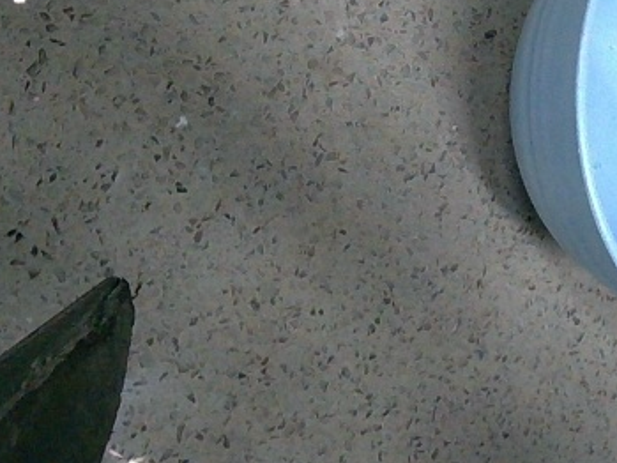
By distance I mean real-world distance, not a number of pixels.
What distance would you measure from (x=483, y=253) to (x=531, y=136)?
0.05 m

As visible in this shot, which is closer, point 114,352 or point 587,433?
point 114,352

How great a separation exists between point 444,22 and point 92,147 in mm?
105

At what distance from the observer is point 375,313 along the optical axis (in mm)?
199

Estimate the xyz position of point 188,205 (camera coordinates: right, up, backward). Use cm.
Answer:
(-2.9, 0.6, -17.3)

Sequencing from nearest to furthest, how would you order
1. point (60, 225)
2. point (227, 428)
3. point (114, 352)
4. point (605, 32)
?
point (114, 352)
point (60, 225)
point (227, 428)
point (605, 32)

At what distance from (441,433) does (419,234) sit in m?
0.06

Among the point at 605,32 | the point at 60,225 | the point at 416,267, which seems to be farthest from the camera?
the point at 605,32

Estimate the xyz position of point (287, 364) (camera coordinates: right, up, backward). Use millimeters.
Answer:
(-5, -35, -188)

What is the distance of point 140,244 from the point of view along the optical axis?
0.553ft

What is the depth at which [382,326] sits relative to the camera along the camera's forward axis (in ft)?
0.66

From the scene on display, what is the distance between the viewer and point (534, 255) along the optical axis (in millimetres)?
223

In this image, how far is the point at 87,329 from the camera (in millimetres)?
89

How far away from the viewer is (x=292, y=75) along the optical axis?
181 millimetres

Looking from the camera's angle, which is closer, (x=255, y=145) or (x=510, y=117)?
(x=255, y=145)

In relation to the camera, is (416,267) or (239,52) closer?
(239,52)

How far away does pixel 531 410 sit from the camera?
227 mm

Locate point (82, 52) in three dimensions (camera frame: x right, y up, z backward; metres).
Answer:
(-0.051, 0.040, -0.159)

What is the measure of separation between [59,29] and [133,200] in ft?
0.14

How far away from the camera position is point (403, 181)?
0.652 ft

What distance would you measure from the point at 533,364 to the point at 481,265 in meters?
0.04

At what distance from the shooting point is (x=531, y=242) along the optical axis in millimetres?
222

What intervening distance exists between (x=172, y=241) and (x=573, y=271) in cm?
13.5
